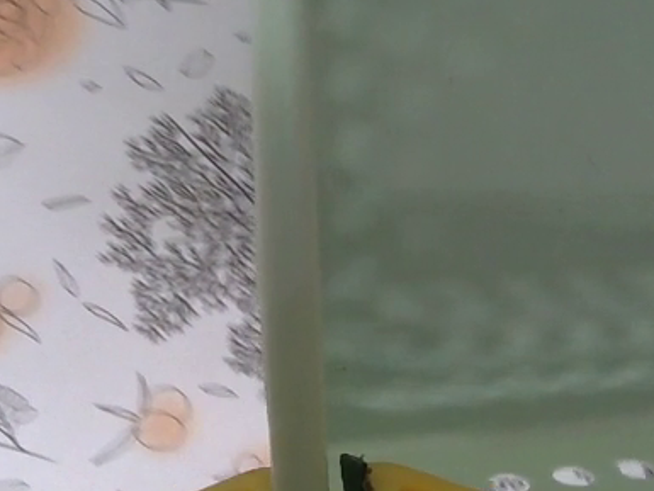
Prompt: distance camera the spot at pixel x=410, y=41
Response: 0.150 m.

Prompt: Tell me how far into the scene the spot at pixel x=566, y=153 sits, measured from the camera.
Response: 0.157 m.

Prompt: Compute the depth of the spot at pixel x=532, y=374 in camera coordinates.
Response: 0.161 m.

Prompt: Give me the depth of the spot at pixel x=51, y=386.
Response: 0.147 m.

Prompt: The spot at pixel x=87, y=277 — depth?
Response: 0.147 m.

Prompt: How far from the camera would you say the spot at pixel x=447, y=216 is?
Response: 0.154 m.

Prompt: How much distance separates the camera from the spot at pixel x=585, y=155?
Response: 0.158 m.

